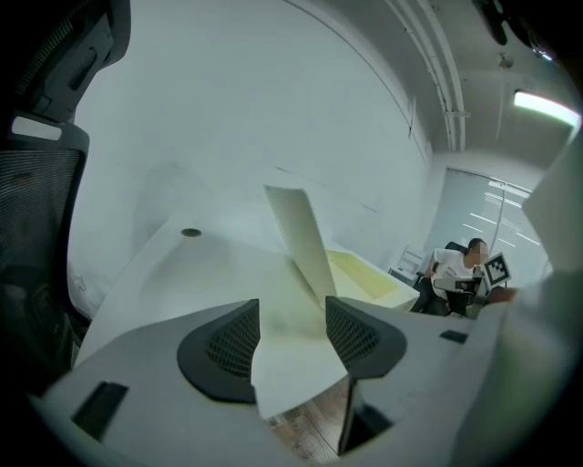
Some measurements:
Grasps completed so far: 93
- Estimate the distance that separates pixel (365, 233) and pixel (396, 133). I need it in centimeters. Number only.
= 97.9
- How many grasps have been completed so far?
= 93 grasps
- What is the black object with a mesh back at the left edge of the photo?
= An office chair
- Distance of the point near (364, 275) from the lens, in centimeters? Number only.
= 40.9
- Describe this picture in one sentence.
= A gripper with two dark ribbed fingers is held over a white surface beside a white wall, with a black mesh chair on the left and a person in a white shirt in the background on the right.
